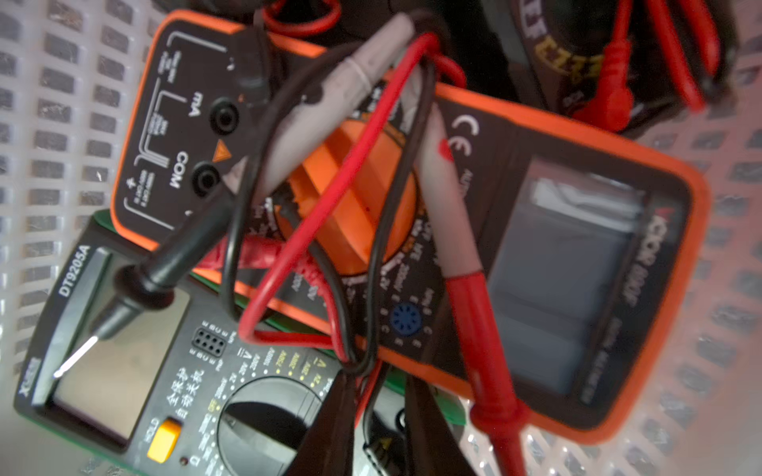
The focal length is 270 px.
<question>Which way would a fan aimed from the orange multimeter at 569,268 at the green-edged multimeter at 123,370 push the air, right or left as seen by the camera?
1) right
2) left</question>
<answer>2</answer>
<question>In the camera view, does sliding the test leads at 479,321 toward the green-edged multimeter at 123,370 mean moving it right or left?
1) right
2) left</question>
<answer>2</answer>
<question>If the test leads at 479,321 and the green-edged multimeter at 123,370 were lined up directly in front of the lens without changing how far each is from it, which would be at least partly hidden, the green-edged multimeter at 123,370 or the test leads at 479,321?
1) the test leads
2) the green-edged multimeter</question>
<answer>2</answer>
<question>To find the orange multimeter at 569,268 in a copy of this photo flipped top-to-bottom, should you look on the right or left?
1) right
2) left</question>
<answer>1</answer>
